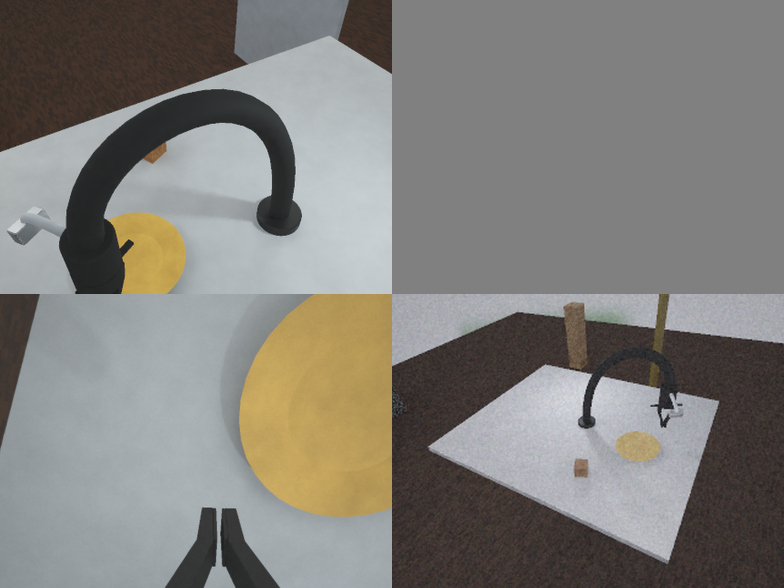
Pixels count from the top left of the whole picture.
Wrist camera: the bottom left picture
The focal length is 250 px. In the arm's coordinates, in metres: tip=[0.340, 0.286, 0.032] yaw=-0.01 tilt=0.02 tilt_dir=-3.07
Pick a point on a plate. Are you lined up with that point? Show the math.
Plate: pixel (360, 401)
Going straight down, the gripper lands at: (217, 469)
Offset right in the image: about 0.115 m
Offset up in the image: about 0.072 m
Image right, in the arm's axes = (cos(yaw), sin(yaw)) = (cos(-0.01), sin(-0.01)) = (1.000, -0.010)
Image up, in the arm's axes = (-sin(yaw), cos(yaw)) = (0.010, 1.000)
Move = offset right * image right + offset up * image up = 0.115 * (1.000, -0.010) + 0.072 * (0.010, 1.000) = (0.116, 0.071) m
Target = tip + move = (0.340, 0.286) + (0.116, 0.071) = (0.456, 0.357) m
Distance to move = sqrt(0.116^2 + 0.071^2) = 0.136 m
Lined up (within 0.02 m)? 0.136 >= 0.02, so no
